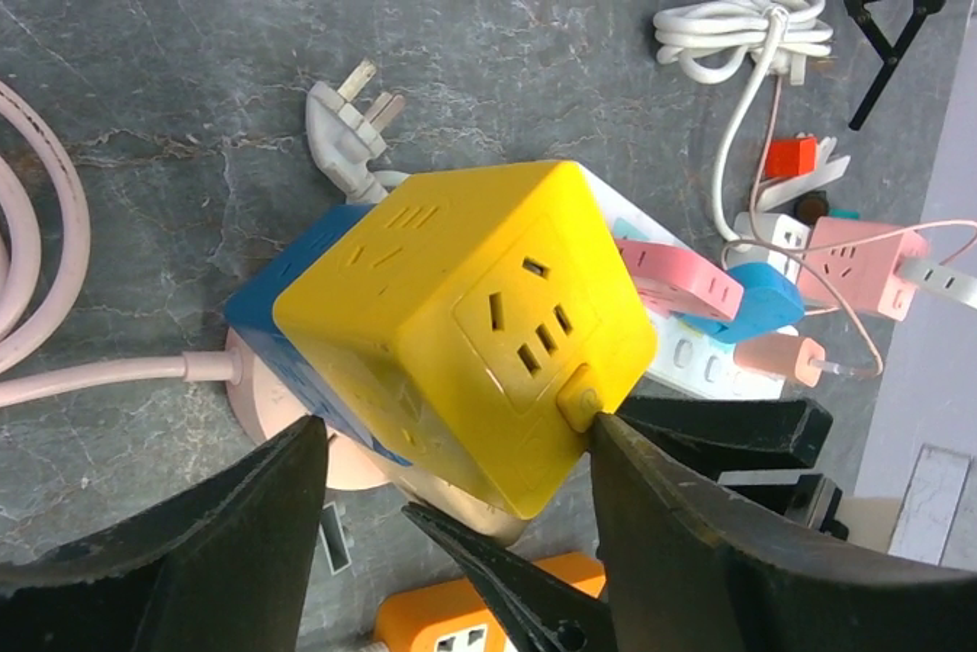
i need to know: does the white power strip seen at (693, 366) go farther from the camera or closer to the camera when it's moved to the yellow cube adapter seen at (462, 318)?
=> closer
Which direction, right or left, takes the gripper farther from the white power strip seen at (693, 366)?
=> left
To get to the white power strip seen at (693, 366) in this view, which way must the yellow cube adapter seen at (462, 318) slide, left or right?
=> right
